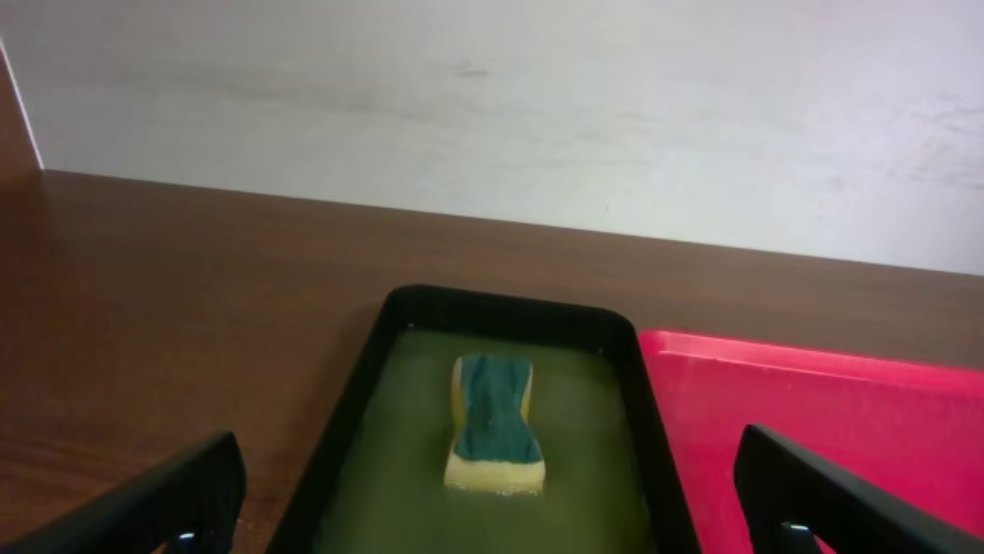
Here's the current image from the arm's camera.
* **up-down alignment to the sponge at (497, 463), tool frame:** 13.4 centimeters down
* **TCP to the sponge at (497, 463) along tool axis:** 12.5 centimeters
